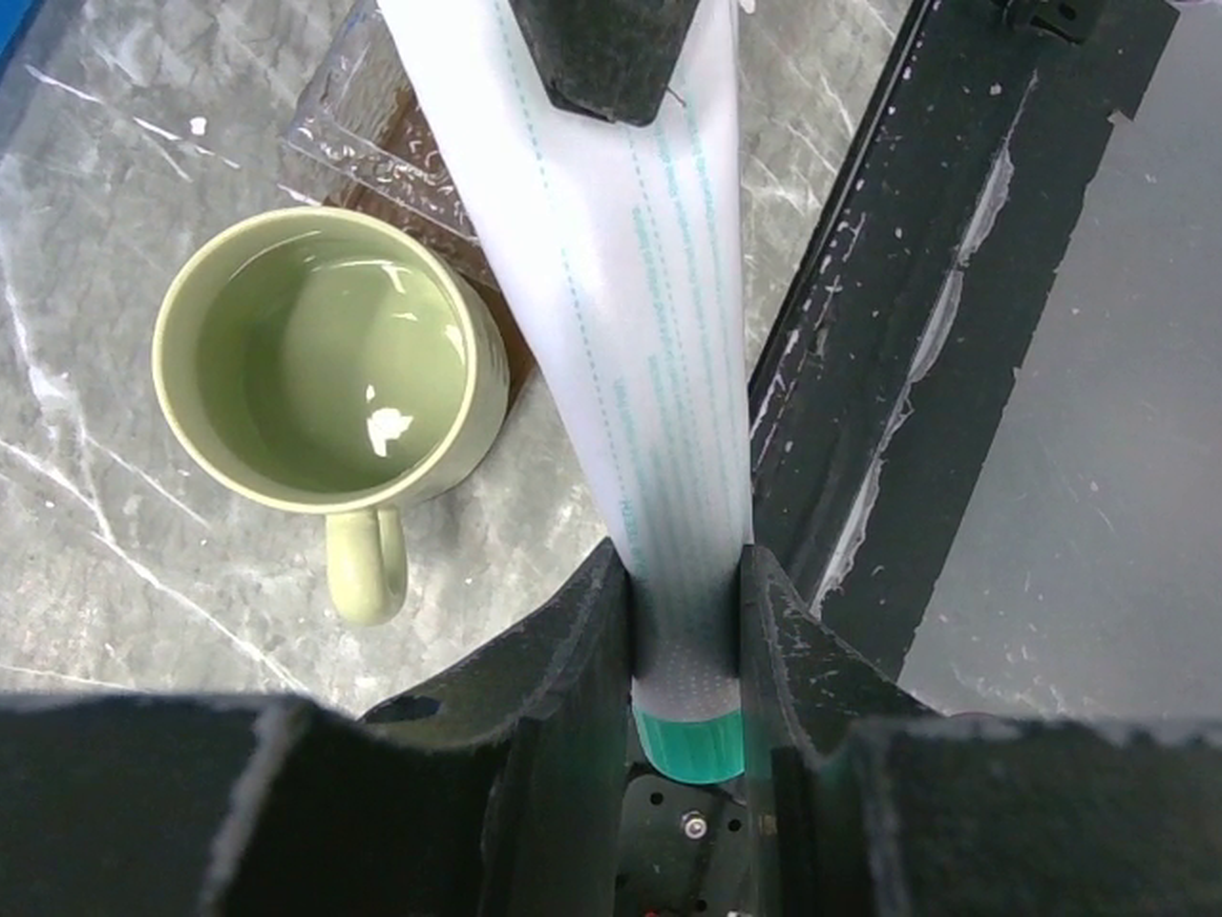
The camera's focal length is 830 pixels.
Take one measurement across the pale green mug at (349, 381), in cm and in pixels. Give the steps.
Physical size ≈ 9.0 cm
Opposite edges: (235, 490), (458, 279)
Size in the image = √((458 - 235)² + (490 - 279)²) = 307 px
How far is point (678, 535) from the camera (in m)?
0.125
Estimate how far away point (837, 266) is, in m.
0.397
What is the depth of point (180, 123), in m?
0.334
